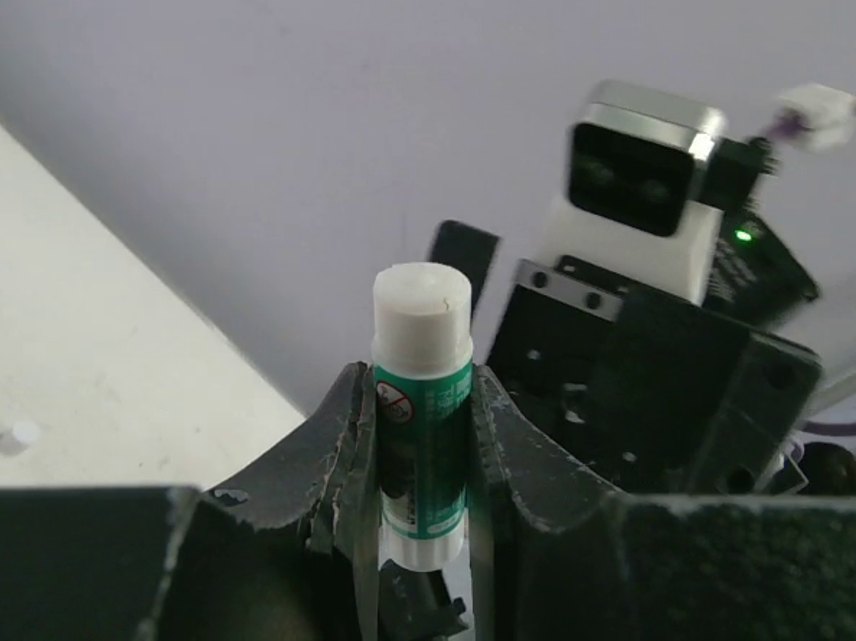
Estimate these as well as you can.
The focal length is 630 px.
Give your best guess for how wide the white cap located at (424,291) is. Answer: 1.7 centimeters
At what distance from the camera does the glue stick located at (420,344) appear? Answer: 11.2 centimeters
